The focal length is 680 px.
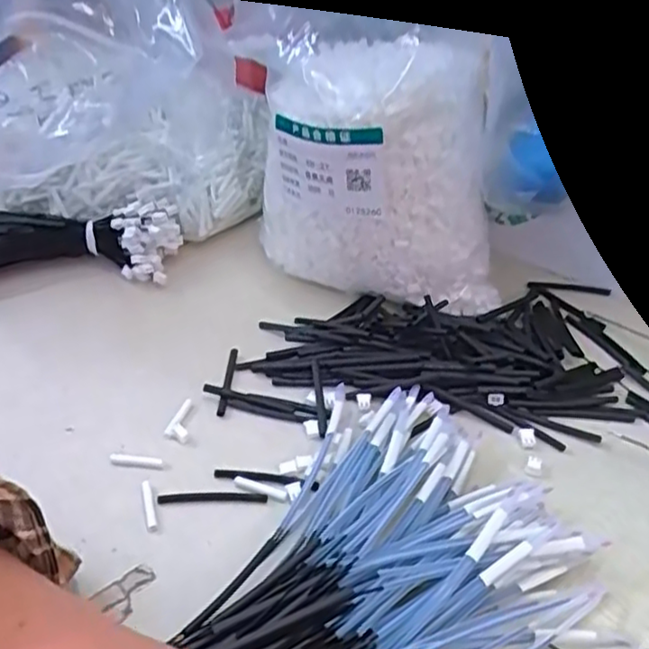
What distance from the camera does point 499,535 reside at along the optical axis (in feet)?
0.864

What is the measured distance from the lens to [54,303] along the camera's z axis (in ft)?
1.439

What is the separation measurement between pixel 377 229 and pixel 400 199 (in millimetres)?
22

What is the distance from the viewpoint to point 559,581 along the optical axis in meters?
0.270

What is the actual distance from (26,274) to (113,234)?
0.233ft

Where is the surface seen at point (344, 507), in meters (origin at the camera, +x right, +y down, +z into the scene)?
(0.008, 0.077, 0.284)

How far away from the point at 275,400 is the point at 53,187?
0.823 ft

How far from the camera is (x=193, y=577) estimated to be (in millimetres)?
269

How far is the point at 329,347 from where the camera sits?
1.234ft

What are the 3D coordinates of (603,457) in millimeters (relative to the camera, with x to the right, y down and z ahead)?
(133, 63, 323)

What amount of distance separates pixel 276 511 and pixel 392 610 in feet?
0.247

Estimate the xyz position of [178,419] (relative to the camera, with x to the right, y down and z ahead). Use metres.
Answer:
(-0.074, 0.049, 0.347)

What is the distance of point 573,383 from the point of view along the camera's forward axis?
13.91 inches

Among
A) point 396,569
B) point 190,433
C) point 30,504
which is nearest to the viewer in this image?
point 30,504

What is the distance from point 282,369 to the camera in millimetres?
372

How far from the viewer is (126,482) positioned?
1.031 feet

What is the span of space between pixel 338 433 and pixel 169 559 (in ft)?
0.322

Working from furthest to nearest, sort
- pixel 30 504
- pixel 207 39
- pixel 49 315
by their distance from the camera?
1. pixel 49 315
2. pixel 207 39
3. pixel 30 504

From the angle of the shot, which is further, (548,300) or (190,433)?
(548,300)

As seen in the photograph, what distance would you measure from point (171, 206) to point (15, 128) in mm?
122

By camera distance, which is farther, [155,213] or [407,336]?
[155,213]

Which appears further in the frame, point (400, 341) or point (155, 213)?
point (155, 213)

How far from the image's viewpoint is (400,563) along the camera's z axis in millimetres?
256
